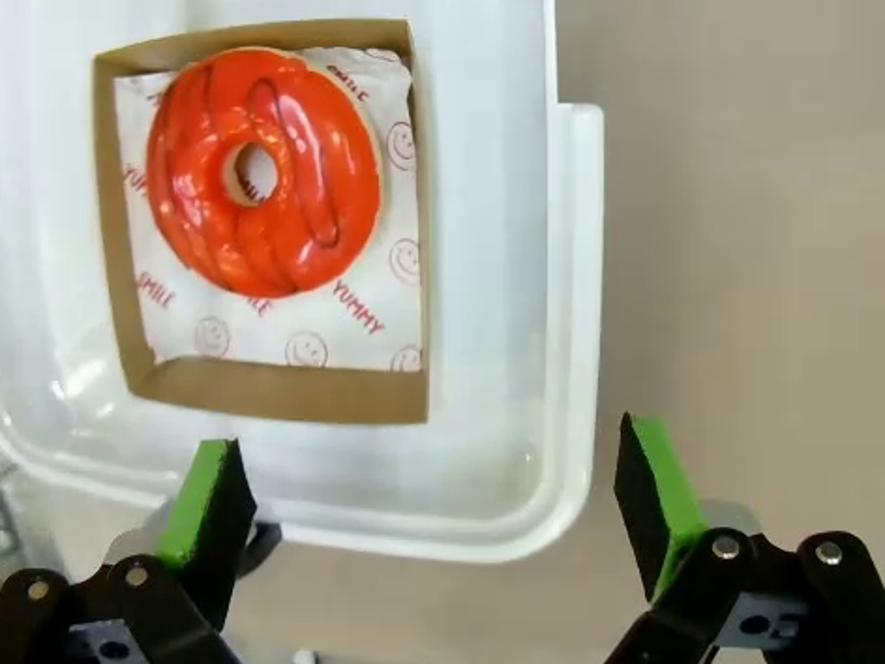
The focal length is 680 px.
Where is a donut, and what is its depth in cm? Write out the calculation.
Pixel: (285, 244)
Edge pixels: (264, 49), (264, 297)
Size in pixels = 297 - 49 = 248 px
True size ≈ 8.8 cm
Distance from the camera = focal length × true size / size in pixels = 680 × 8.8 / 248 = 24.1 cm
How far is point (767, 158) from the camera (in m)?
0.22
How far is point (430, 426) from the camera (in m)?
0.27
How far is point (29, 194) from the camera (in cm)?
30.8
